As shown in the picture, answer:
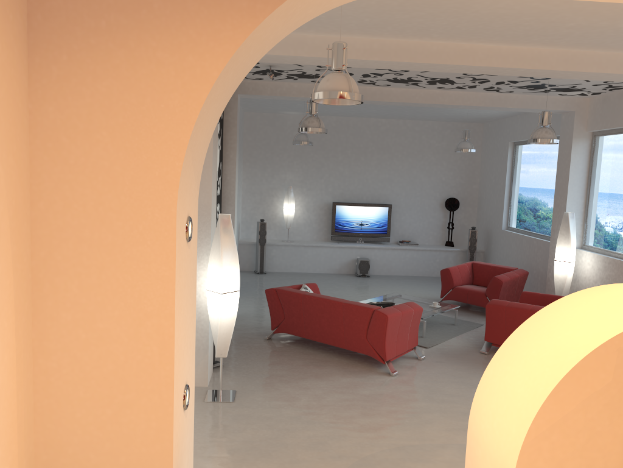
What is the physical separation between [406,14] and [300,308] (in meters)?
3.63

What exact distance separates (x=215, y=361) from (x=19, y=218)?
4554 mm

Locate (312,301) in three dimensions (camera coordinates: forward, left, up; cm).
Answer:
(647, -1, -81)

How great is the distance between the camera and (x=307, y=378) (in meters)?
5.81

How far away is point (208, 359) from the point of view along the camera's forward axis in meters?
5.50

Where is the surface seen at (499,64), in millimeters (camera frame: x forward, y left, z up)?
(5282, -1838, 1653)

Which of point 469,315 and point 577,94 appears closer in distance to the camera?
point 577,94

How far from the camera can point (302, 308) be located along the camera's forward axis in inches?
260

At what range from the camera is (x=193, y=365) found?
96.0 inches

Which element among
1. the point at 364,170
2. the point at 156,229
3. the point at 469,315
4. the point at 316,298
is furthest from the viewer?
the point at 364,170

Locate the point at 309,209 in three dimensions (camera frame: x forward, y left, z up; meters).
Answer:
(12.46, 0.05, 0.55)

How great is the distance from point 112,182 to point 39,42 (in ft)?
1.69

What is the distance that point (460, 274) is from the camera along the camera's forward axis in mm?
9353

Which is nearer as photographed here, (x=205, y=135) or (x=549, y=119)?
(x=205, y=135)

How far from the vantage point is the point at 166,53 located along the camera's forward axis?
72.3 inches

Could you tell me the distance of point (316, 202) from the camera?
40.8ft

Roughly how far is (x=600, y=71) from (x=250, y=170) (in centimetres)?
813

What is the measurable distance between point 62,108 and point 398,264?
10699 millimetres

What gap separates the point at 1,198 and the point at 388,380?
15.9ft

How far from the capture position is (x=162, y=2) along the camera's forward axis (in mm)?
1819

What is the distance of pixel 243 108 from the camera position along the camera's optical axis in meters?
11.4

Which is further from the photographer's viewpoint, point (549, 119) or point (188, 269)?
point (549, 119)

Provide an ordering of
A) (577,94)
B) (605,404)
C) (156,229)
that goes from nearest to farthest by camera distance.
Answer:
(156,229), (605,404), (577,94)
